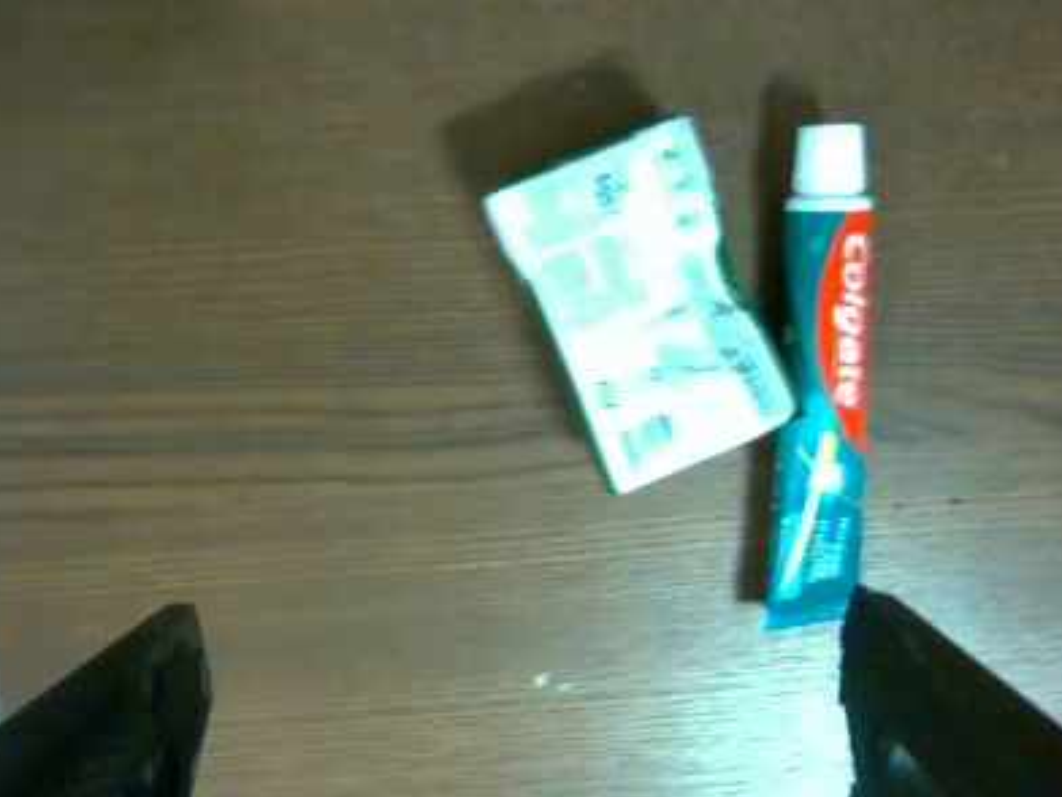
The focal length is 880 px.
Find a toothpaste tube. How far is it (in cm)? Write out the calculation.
Pixel: (819, 464)
Edges: (812, 621), (836, 126)
Size in the image = √((836 - 812)² + (621 - 126)²) = 496 px
True size ≈ 14.1 cm
Distance from the camera = focal length × true size / size in the image = 880 × 14.1 / 496 = 25.0 cm
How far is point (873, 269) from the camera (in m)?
0.255
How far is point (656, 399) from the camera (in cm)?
22.2
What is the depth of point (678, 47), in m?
0.245
